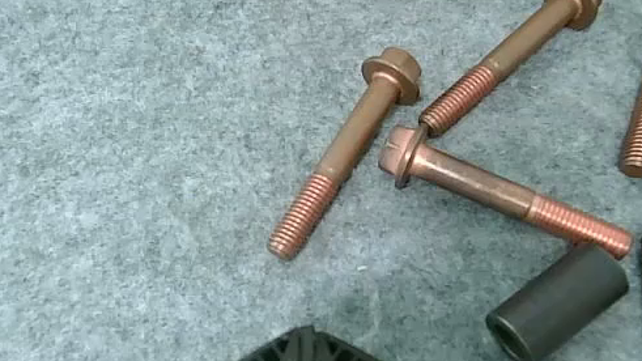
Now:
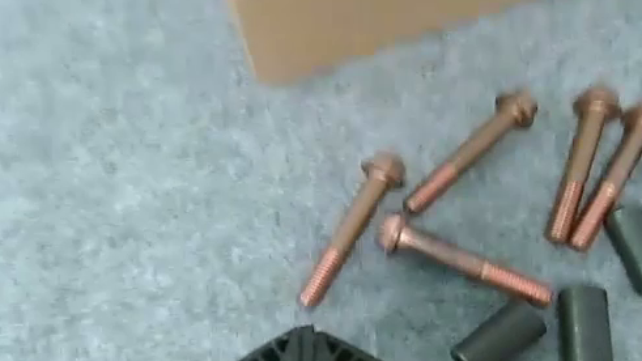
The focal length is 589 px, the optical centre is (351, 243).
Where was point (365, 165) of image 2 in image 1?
[368, 66]
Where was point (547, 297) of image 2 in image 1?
[625, 245]
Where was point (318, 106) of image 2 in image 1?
[307, 3]
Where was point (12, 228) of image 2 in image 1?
out of view
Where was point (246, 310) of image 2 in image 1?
[198, 261]
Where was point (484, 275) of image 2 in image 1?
[533, 215]
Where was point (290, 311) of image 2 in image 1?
[260, 264]
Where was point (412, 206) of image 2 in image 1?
[431, 121]
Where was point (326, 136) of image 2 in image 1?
[316, 39]
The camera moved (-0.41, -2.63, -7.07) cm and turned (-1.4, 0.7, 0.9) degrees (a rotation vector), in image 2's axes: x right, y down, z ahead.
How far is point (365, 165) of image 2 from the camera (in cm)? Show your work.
In image 1: (368, 66)
Lens distortion: small
With the camera's turn undone = (368, 66) rotated by (1.4, -0.7, -0.9) degrees = (358, 50)
Shift in y = 50 - 165 = -115 px
Pixels from centre = 50 - 243 = -193 px
Depth = (focal length * move down - pixels from centre * move ahead) / shift = (589 * (-2.63) - (-193) * (-7.07)) / (-115) = (-1549.07 - 1364.51) / (-115) = -2913.58 / (-115) = 25.3 cm
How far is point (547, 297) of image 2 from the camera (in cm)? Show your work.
In image 1: (625, 245)
Lens distortion: small
With the camera's turn undone = (625, 245) rotated by (1.4, -0.7, -0.9) degrees = (616, 226)
Shift in y = 226 - 297 = -71 px
Pixels from centre = 226 - 243 = -17 px
Depth = (focal length * move down - pixels from centre * move ahead) / shift = (589 * (-2.63) - (-17) * (-7.07)) / (-71) = (-1549.07 - 120.19) / (-71) = -1669.26 / (-71) = 23.5 cm
